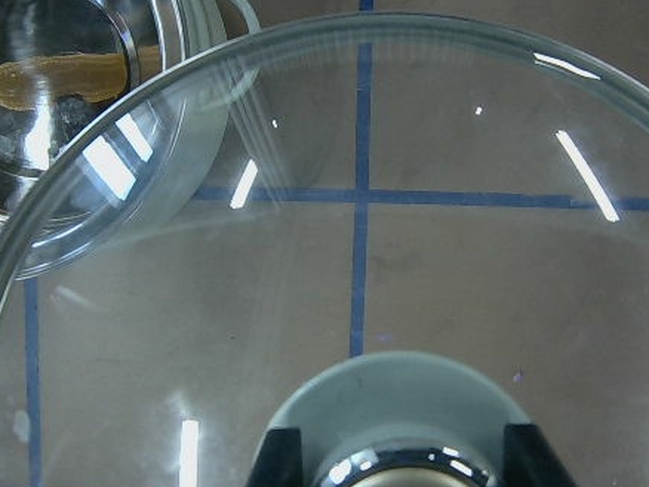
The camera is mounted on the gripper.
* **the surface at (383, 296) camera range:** 50cm.
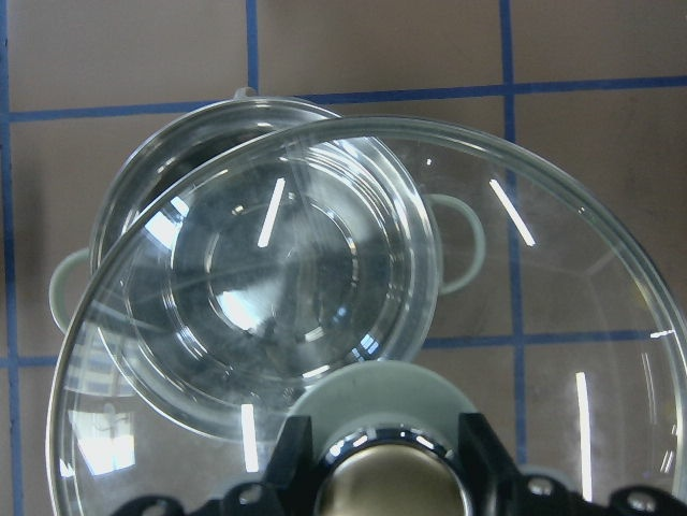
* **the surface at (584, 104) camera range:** 46cm.
